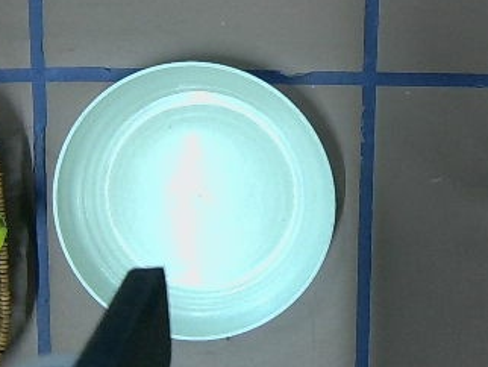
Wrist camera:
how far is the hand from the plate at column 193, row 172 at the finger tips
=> About 14.6 inches straight-line.
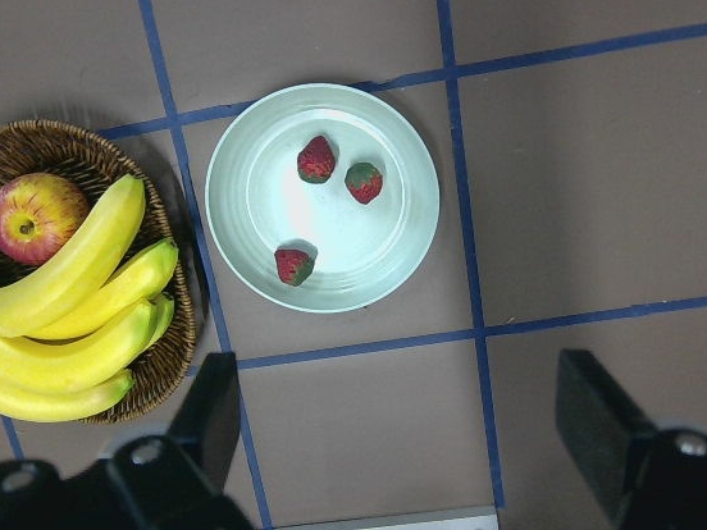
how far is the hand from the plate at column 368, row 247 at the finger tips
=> About 14.8 inches straight-line.
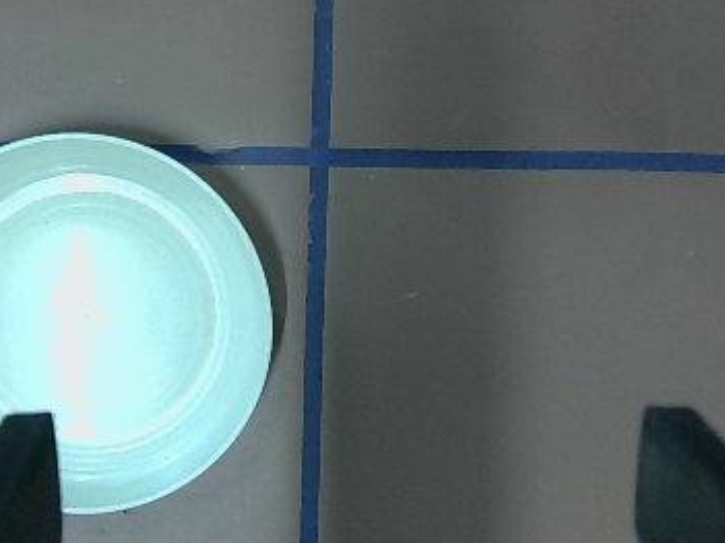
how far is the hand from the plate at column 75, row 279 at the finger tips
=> About 14.6 inches straight-line.
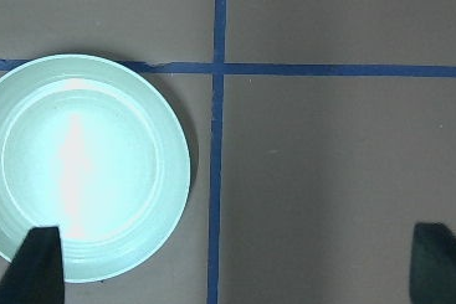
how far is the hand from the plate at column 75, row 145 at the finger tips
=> About 14.7 inches straight-line.
